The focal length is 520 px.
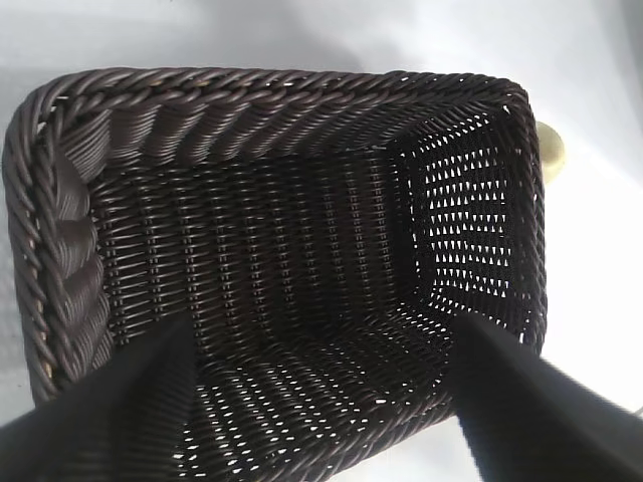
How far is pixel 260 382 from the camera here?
0.292m

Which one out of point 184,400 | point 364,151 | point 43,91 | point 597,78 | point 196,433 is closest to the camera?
point 184,400

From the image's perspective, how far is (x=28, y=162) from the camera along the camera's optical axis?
0.169 metres

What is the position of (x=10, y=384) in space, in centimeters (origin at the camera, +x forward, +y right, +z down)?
(26.4, -16.0, 7.9)

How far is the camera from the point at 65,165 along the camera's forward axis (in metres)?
0.195

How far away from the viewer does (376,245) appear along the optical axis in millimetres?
375

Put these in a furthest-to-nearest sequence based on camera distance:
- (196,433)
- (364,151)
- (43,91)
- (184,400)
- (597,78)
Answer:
(597,78), (364,151), (196,433), (43,91), (184,400)

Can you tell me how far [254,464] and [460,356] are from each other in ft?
0.488

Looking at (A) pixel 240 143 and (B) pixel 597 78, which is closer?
(A) pixel 240 143

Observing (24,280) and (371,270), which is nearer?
(24,280)

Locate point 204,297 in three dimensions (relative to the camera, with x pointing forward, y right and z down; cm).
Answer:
(30.8, -7.3, 4.1)

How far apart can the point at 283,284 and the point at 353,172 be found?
0.305 ft

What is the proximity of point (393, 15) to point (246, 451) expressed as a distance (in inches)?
12.71

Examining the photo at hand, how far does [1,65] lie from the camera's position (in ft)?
0.867

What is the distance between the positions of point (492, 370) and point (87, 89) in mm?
153

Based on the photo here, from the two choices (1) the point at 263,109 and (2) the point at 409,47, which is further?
(2) the point at 409,47

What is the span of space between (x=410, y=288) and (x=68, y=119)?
27.3 cm

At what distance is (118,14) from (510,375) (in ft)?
0.952

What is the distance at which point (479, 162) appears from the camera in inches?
13.07

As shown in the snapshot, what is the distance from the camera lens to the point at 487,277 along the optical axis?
0.342 meters

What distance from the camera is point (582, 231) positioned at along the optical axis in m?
0.528

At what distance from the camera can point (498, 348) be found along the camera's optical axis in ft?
0.332

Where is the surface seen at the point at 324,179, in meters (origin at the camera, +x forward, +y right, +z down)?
(0.350, -0.002, -0.033)
